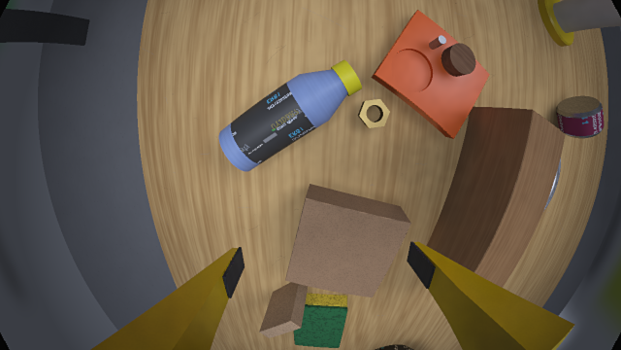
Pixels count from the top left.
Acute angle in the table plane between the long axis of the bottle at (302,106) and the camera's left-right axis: 32 deg
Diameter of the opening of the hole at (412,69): 0.043 m
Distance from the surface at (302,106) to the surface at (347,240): 0.127 m
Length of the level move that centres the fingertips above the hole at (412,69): 0.140 m
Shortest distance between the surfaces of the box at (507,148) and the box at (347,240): 0.055 m
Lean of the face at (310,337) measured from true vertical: 90 deg
